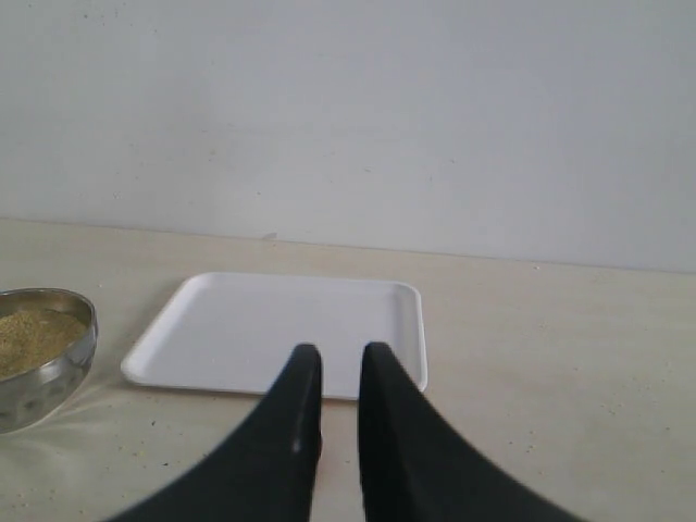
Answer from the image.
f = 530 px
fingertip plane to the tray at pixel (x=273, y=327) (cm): 36.5
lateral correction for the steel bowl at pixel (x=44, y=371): left
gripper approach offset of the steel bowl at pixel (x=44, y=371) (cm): 21.8
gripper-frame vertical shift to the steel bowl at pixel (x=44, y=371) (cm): down by 14.3
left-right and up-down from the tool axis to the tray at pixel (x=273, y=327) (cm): left by 6.7, down by 19.5
